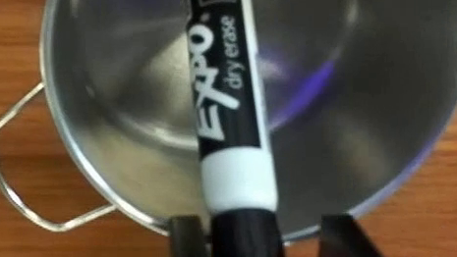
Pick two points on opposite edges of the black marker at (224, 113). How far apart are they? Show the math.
True size ≈ 1.5 cm
Endpoints: (195, 117), (263, 108)
Apparent size = sqrt((263 - 195)^2 + (117 - 108)^2) = 69 px
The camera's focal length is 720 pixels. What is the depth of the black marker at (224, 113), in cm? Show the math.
Depth = focal length * true size / apparent size = 720 * 1.5 / 69 = 15.7 cm
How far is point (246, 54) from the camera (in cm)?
16.2
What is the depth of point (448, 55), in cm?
15.6
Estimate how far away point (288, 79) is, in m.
0.208
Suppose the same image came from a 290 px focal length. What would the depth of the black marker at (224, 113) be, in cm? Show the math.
Depth = focal length * true size / apparent size = 290 * 1.5 / 69 = 6.3 cm
